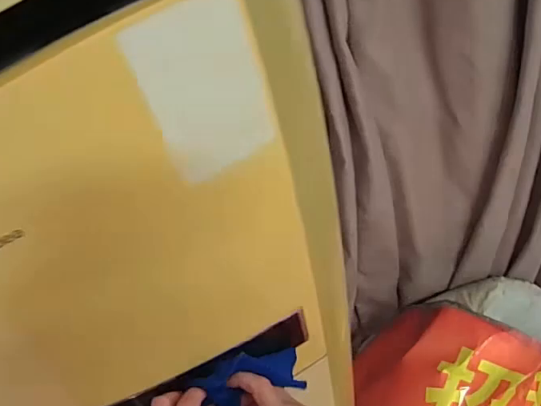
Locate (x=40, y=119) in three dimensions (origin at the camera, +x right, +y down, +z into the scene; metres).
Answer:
(-0.115, -0.045, 0.228)

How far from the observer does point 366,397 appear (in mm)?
886

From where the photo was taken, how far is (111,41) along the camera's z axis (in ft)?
0.725

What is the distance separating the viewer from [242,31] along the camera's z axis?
254mm

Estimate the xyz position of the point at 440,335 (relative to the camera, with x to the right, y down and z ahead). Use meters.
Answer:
(0.317, 0.231, 0.840)

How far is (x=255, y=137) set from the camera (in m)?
0.302

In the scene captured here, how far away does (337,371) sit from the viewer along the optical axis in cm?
67.4

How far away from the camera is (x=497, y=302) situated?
38.58 inches

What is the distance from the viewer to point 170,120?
10.40 inches

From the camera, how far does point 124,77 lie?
23.4 cm

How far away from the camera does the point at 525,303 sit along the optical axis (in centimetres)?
101.6
